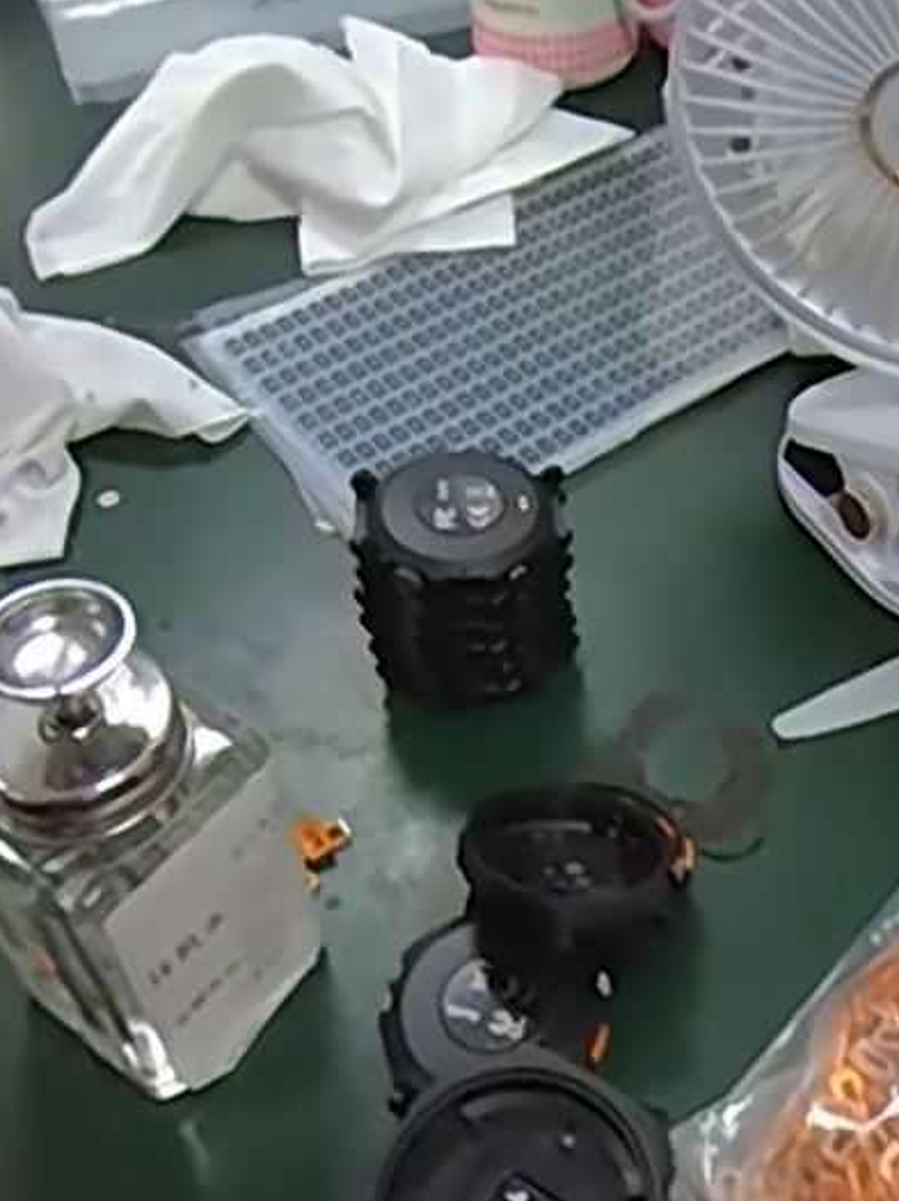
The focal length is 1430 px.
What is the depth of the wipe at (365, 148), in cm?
56.1
